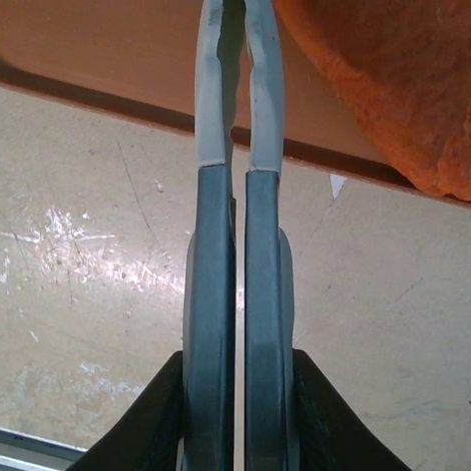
Operator: How much farther forward along the tool axis is the brown tray at pixel (94, 50) than the fingertips? Use inches. Round it. Tell me briefly.
Robot: Around 6in to go.
Operator: In the tool frame, what is the left/right and up/down move toward the brown tray at pixel (94, 50)? Use inches. Round it. Tell me briefly.
Robot: About 3in left and 3in up.
